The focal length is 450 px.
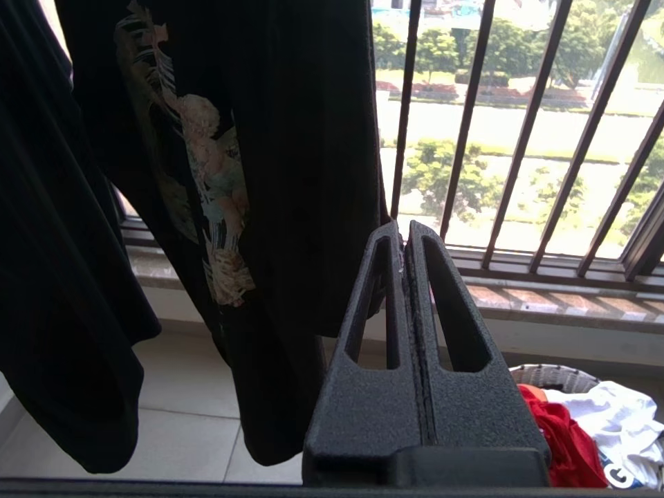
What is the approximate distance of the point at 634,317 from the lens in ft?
3.638

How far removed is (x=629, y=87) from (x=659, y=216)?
0.372 m

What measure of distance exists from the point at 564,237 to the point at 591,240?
0.220 ft

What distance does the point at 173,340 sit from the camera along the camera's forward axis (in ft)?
4.631

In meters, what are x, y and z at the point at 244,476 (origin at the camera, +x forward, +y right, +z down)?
(1.135, -0.221, 0.572)

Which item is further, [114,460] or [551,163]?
[551,163]

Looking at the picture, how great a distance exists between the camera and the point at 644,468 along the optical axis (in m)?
0.769

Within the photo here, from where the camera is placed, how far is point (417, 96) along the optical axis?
91.0 centimetres

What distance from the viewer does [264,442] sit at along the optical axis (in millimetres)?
628

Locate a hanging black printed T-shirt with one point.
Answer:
(231, 173)

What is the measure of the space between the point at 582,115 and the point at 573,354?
0.699 metres

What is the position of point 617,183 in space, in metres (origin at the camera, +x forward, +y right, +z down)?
(0.990, 0.654, -0.151)

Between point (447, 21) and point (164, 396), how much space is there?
1179mm

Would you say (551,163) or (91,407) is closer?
(91,407)

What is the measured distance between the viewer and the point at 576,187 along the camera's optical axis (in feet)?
3.330

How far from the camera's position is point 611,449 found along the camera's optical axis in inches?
31.60

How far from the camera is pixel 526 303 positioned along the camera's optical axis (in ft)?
3.763

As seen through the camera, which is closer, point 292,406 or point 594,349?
point 292,406
